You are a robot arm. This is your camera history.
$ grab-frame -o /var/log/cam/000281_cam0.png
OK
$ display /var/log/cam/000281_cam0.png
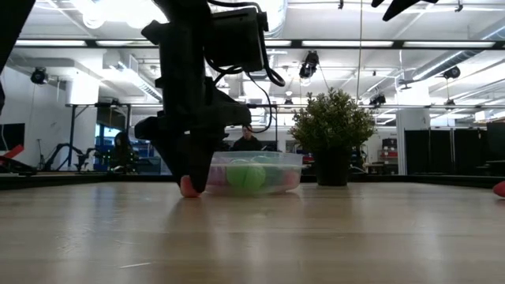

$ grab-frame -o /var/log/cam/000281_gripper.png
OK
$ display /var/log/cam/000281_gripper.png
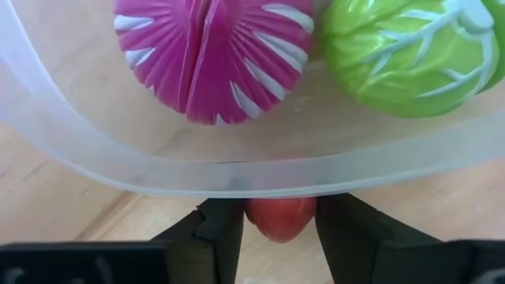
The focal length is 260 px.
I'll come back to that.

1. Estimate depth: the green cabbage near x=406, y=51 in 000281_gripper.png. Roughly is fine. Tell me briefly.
7 centimeters or so.
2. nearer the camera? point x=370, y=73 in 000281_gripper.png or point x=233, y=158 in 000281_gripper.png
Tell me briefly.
Point x=370, y=73 in 000281_gripper.png sits closer.
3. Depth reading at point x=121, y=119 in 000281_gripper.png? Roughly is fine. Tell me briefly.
It's about 11 centimeters away.
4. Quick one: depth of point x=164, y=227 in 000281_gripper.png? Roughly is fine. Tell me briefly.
13 centimeters or so.
